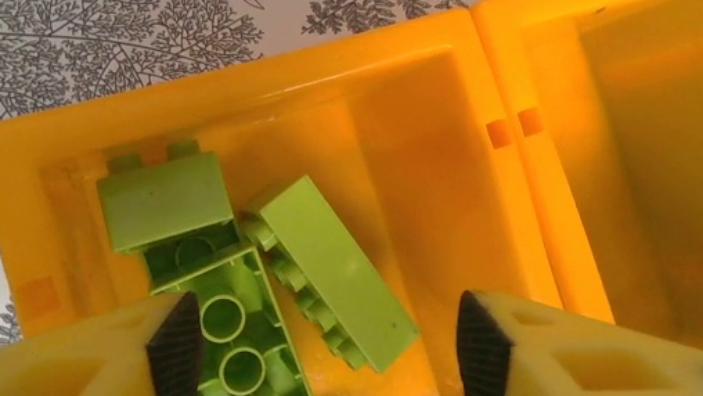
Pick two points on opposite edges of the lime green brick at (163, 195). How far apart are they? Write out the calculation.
Physical span ≈ 3.1 cm
Edge pixels: (103, 208), (224, 183)
Apparent span = √((224 − 103)² + (208 − 183)²) = 124 px
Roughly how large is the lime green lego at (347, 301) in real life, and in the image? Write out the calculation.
Physical span ≈ 6.4 cm
Edge pixels: (271, 199), (392, 361)
Apparent span = √((392 − 271)² + (361 − 199)²) = 202 px
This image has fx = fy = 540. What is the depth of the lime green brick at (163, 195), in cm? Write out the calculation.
Depth = focal length × physical span ÷ apparent span = 540 × 3.1 ÷ 124 = 13.5 cm
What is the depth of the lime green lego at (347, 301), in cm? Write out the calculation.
Depth = focal length × physical span ÷ apparent span = 540 × 6.4 ÷ 202 = 17.1 cm
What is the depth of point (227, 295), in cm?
15.1
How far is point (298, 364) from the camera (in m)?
0.154
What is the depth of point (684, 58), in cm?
20.7
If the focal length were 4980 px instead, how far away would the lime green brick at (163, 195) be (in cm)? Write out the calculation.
Depth = focal length × physical span ÷ apparent span = 4980 × 3.1 ÷ 124 = 124.5 cm
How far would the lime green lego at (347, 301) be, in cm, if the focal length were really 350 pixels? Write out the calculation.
Depth = focal length × physical span ÷ apparent span = 350 × 6.4 ÷ 202 = 11.1 cm
